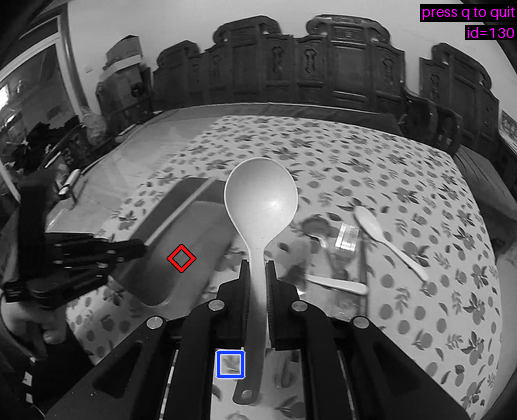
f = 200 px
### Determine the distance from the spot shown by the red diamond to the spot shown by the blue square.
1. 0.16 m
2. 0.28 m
1. 0.16 m

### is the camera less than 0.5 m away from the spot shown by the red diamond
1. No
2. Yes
2. Yes

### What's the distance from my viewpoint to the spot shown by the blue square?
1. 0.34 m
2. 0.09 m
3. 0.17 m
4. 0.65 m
3. 0.17 m

